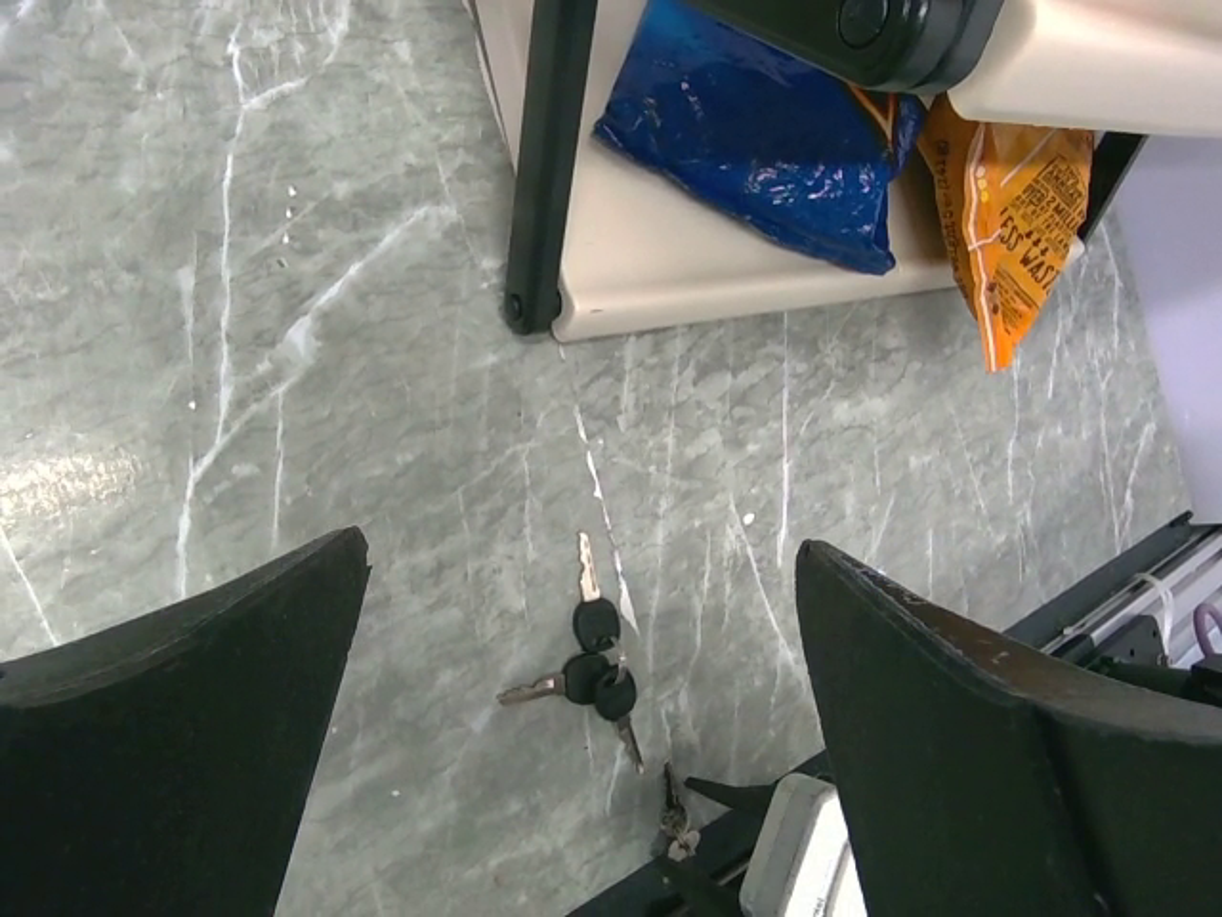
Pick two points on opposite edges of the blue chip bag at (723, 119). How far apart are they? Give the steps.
True size ~ 14.2 cm
Endpoints: (618, 76), (886, 187)
Size in the image = sqrt((886 - 618)**2 + (187 - 76)**2) = 290 px
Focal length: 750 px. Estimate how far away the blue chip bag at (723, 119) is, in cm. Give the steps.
Depth = focal length * true size / size in the image = 750 * 14.2 / 290 = 36.7 cm
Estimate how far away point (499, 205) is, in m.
0.343
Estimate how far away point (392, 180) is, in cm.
31.8
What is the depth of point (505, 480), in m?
0.328
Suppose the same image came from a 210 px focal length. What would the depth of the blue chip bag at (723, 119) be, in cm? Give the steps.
Depth = focal length * true size / size in the image = 210 * 14.2 / 290 = 10.3 cm
